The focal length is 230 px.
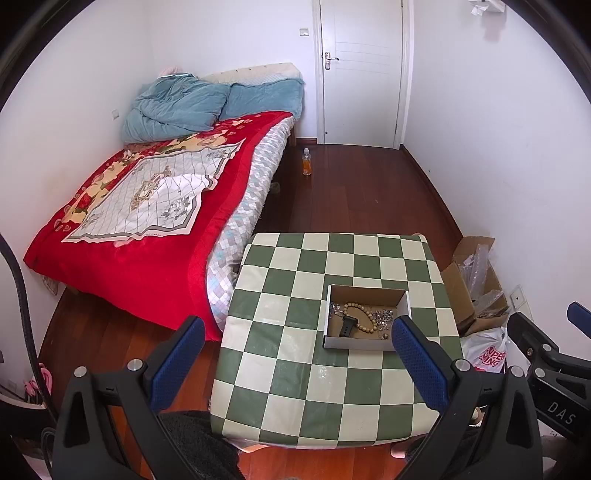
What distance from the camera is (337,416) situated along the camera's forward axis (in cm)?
35.0

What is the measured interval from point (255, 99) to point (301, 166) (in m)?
0.77

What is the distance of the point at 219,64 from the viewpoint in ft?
5.29

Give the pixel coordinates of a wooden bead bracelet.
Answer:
(364, 319)

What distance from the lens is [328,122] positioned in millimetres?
2090

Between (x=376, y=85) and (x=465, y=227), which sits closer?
(x=465, y=227)

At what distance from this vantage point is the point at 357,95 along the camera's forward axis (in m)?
1.83

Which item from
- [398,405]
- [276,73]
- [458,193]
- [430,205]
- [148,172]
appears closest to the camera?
[398,405]

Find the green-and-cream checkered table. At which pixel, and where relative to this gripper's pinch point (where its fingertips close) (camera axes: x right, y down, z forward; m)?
(281, 369), offset (-0.032, 0.213, 0.295)

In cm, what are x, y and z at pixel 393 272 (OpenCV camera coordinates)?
(26.1, 5.9, 57.7)

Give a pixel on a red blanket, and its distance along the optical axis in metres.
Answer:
(159,264), 0.569 metres

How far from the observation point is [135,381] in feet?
0.18

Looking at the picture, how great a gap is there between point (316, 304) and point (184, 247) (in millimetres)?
398

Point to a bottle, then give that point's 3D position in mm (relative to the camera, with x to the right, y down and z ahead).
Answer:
(307,163), at (82, -708, 1741)

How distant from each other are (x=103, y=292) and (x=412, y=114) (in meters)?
2.70

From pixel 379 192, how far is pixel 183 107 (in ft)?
5.77

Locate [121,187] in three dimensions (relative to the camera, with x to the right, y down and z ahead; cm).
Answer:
(-105.3, -37.7, 102.1)

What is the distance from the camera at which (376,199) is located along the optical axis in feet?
5.07

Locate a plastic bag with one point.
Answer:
(488, 355)

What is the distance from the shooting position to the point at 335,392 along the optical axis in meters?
0.39

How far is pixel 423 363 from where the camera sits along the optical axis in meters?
0.07

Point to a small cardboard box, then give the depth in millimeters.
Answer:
[334,342], 422 millimeters

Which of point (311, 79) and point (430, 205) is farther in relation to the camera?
point (311, 79)
